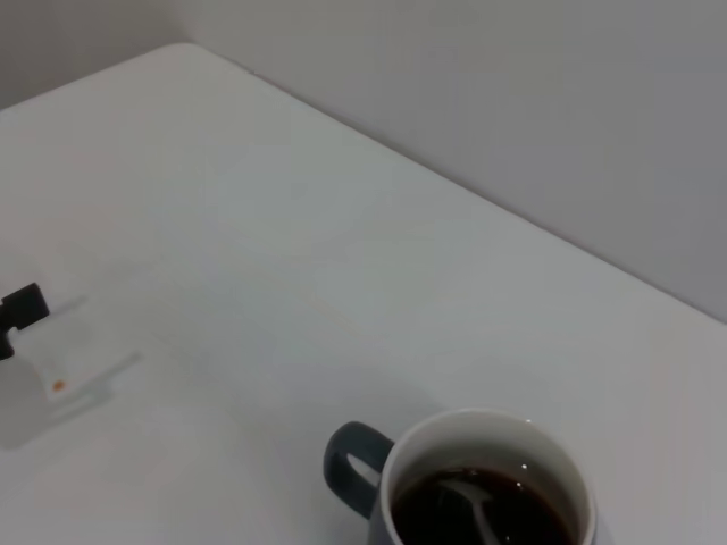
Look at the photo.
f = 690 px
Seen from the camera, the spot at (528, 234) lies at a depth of 484 millimetres.
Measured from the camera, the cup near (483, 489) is 283 millimetres away.
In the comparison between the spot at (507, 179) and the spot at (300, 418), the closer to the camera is the spot at (300, 418).
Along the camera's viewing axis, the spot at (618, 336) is 418 millimetres out.
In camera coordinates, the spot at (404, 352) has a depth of 410 millimetres.
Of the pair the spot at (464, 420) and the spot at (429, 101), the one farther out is the spot at (429, 101).
